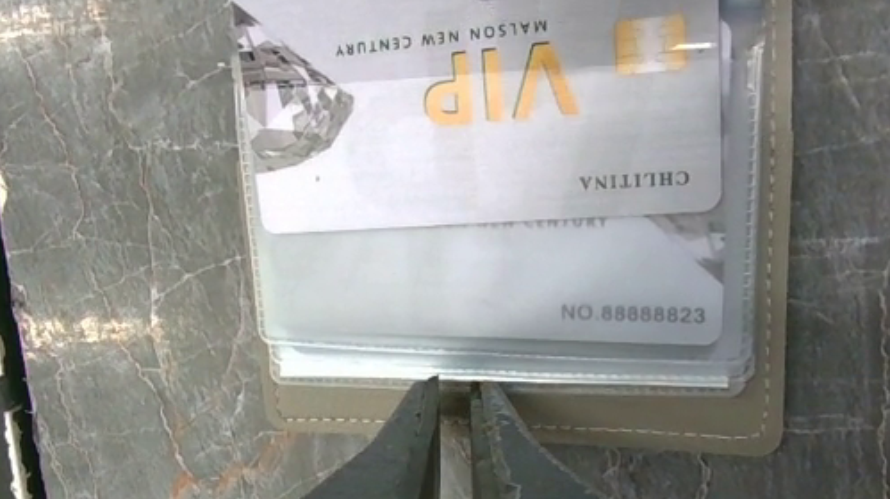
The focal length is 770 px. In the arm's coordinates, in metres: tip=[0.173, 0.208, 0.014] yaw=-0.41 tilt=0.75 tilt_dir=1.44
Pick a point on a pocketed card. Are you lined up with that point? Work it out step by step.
Pocketed card: at (452, 109)
Where the gripper would land if it went straight down: (455, 394)
Offset right in the image: about 0.001 m
Offset up in the image: about 0.054 m
Image right, in the arm's axes = (cos(yaw), sin(yaw)) = (cos(-0.41), sin(-0.41)) = (0.917, -0.399)
Image up, in the arm's axes = (-sin(yaw), cos(yaw)) = (0.399, 0.917)
Move = offset right * image right + offset up * image up = 0.001 * (0.917, -0.399) + 0.054 * (0.399, 0.917) = (0.022, 0.049) m
Goal = tip + move = (0.173, 0.208) + (0.022, 0.049) = (0.195, 0.257) m
Distance to move = sqrt(0.022^2 + 0.049^2) = 0.054 m
Lined up (within 0.02 m)? 0.054 >= 0.02, so no
